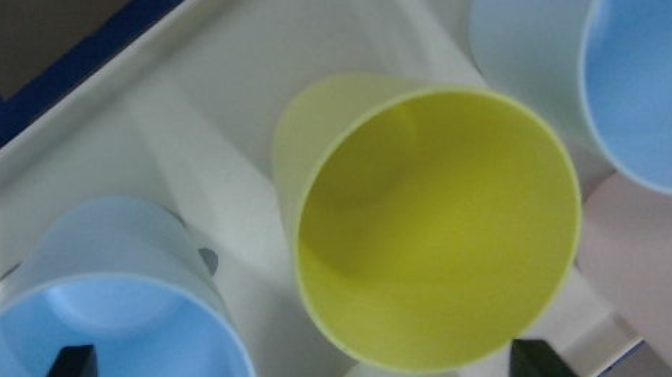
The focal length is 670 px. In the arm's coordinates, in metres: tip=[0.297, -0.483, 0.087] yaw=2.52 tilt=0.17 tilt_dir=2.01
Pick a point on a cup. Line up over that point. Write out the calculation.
Cup: at (589, 18)
Going straight down, the gripper lands at: (245, 225)
Error right in the picture ≈ 0.072 m
Error up in the picture ≈ 0.077 m
Picture right, in the arm's axes = (cos(yaw), sin(yaw)) = (cos(2.52), sin(2.52)) = (-0.813, 0.582)
Picture up, in the arm's axes = (-sin(yaw), cos(yaw)) = (-0.582, -0.813)
Move = error right * picture right + error up * picture up = 0.072 * (-0.813, 0.582) + 0.077 * (-0.582, -0.813) = (-0.103, -0.021) m
Goal = tip + move = (0.297, -0.483) + (-0.103, -0.021) = (0.194, -0.504) m
Distance to move = sqrt((-0.103)^2 + (-0.021)^2) = 0.105 m
Lined up before the move (within 0.02 m)? 0.105 >= 0.02, so no
